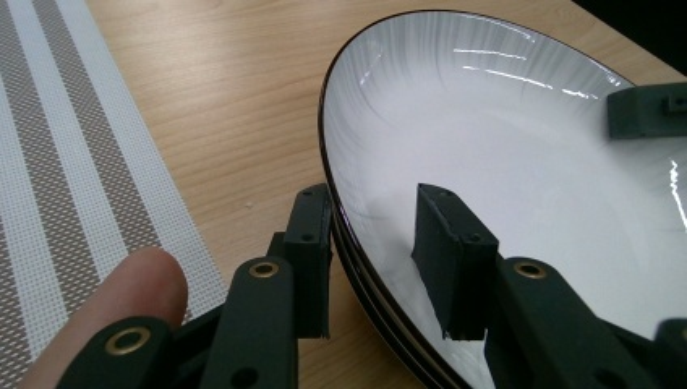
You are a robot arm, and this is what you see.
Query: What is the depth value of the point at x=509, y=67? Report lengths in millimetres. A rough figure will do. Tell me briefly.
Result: Depth: 183 millimetres.
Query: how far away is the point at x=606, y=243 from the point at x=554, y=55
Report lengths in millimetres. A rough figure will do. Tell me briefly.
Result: Best guess: 97 millimetres.
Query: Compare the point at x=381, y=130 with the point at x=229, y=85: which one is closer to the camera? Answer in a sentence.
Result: That's the point at x=381, y=130.
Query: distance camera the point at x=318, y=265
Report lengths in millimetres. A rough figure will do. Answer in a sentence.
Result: The camera is 72 millimetres from the point at x=318, y=265.
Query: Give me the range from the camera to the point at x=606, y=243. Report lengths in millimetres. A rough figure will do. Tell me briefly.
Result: Approximately 162 millimetres.
